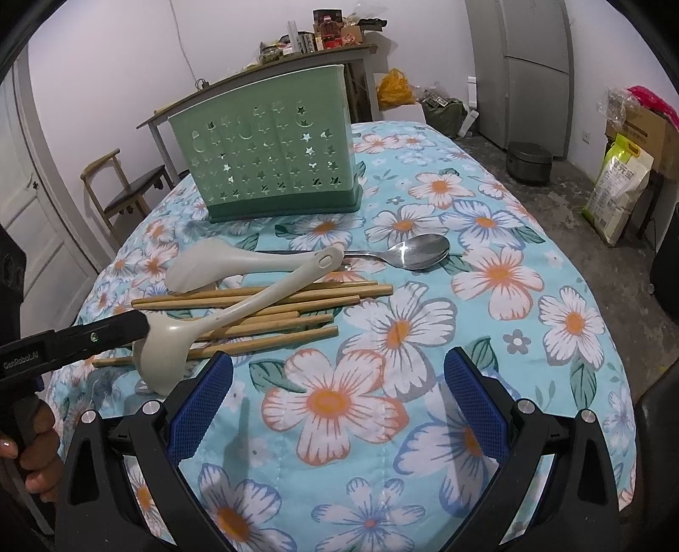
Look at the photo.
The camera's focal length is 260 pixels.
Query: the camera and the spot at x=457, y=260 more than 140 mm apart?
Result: yep
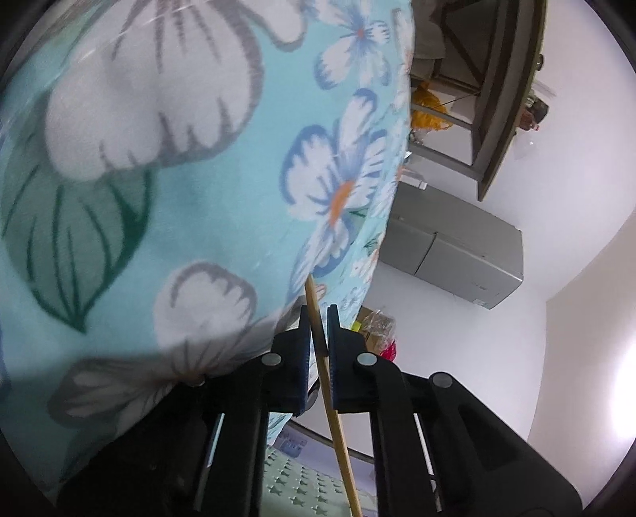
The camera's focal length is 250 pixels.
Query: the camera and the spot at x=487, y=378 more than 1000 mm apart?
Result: yep
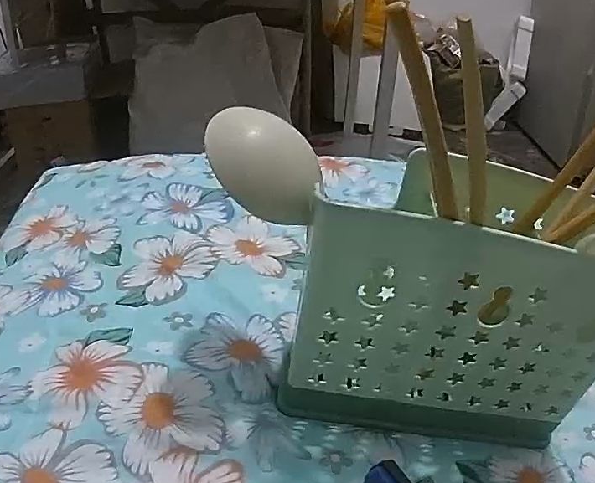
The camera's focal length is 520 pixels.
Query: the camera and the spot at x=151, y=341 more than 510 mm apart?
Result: nope
